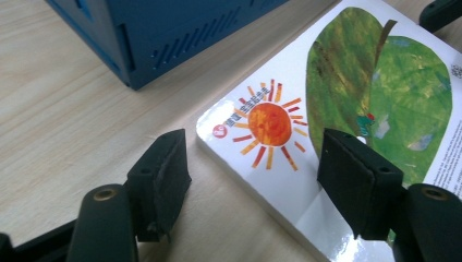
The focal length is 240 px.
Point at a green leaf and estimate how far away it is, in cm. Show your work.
Pixel: (380, 93)
Opposite edges: (307, 72), (449, 117)
Apparent span = √((449 - 307)² + (117 - 72)²) = 149 px
Actual span ≈ 8.7 cm
Depth = focal length × actual span / apparent span = 240 × 8.7 / 149 = 14.0 cm
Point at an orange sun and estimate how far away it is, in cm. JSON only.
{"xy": [267, 124], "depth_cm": 11.6}
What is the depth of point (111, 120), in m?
0.112
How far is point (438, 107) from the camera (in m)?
0.137
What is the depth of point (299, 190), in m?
0.105
